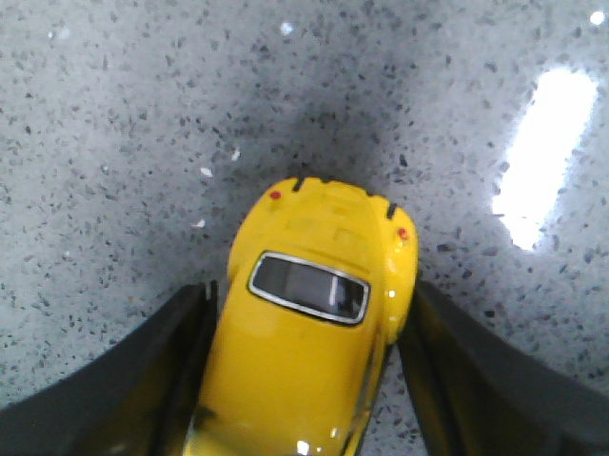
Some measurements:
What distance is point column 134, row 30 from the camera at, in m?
It's roughly 0.134m from the lens.
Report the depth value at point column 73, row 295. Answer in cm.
Maybe 15.2cm.
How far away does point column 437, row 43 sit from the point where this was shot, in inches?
I'd estimate 4.6in.
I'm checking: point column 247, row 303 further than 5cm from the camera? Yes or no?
yes
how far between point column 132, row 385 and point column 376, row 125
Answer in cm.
I get 8.4cm.
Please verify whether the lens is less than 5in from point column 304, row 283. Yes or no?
yes
